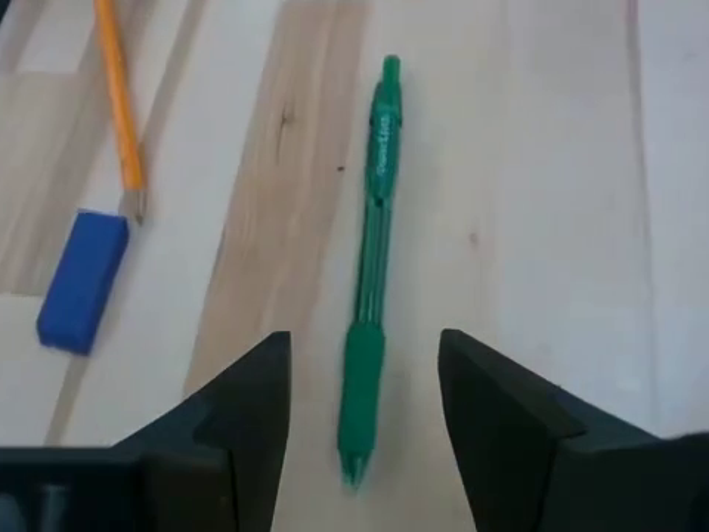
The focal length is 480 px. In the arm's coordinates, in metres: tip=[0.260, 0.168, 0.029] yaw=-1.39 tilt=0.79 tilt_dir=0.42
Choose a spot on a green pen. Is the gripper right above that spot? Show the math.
Green pen: pixel (367, 288)
Where the gripper would land: (372, 373)
Offset right in the image ≈ 0.000 m
Offset up in the image ≈ 0.025 m
Image right, in the arm's axes = (cos(yaw), sin(yaw)) = (cos(-1.39), sin(-1.39)) = (0.180, -0.984)
Image up, in the arm's axes = (-sin(yaw), cos(yaw)) = (0.984, 0.180)
Move = offset right × image right + offset up × image up = 0.000 × (0.180, -0.984) + 0.025 × (0.984, 0.180) = (0.025, 0.004) m
Goal = tip + move = (0.260, 0.168) + (0.025, 0.004) = (0.285, 0.172) m
Length of the move = √(0.025² + 0.004²) = 0.025 m
Lined up (within 0.02 m)? 0.025 ≥ 0.02, so no
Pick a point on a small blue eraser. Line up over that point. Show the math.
Small blue eraser: pixel (83, 280)
Where the gripper would land: (372, 373)
Offset right in the image ≈ -0.096 m
Offset up in the image ≈ 0.034 m
Image right, in the arm's axes = (cos(yaw), sin(yaw)) = (cos(-1.39), sin(-1.39)) = (0.180, -0.984)
Image up, in the arm's axes = (-sin(yaw), cos(yaw)) = (0.984, 0.180)
Move = offset right × image right + offset up × image up = -0.096 × (0.180, -0.984) + 0.034 × (0.984, 0.180) = (0.016, 0.101) m
Goal = tip + move = (0.260, 0.168) + (0.016, 0.101) = (0.276, 0.269) m
Length of the move = √(0.016² + 0.101²) = 0.102 m
Already lined up (within 0.02 m)? 0.102 ≥ 0.02, so no
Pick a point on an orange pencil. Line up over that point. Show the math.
Orange pencil: pixel (117, 104)
Where the gripper would land: (372, 373)
Offset right in the image ≈ -0.097 m
Offset up in the image ≈ 0.110 m
Image right, in the arm's axes = (cos(yaw), sin(yaw)) = (cos(-1.39), sin(-1.39)) = (0.180, -0.984)
Image up, in the arm's axes = (-sin(yaw), cos(yaw)) = (0.984, 0.180)
Move = offset right × image right + offset up × image up = -0.097 × (0.180, -0.984) + 0.110 × (0.984, 0.180) = (0.091, 0.115) m
Goal = tip + move = (0.260, 0.168) + (0.091, 0.115) = (0.351, 0.283) m
Length of the move = √(0.091² + 0.115²) = 0.147 m
Already lined up (within 0.02 m)? 0.147 ≥ 0.02, so no
